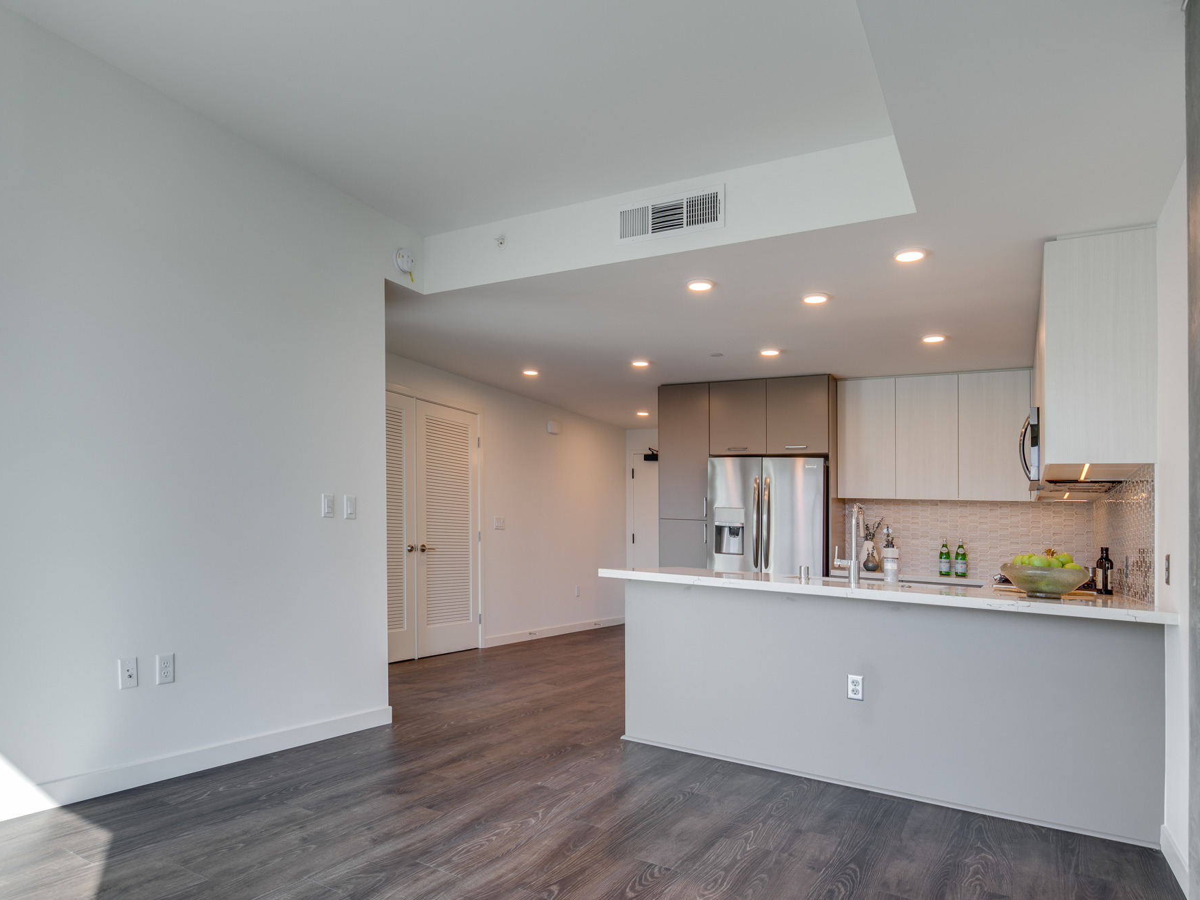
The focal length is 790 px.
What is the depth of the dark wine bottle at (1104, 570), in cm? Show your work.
Edges: (1104, 546), (1104, 594)
Actual size: about 30.5 cm
Size in the image = 594 - 546 = 48 px
Depth = focal length * actual size / size in the image = 790 * 30.5 / 48 = 502.0 cm
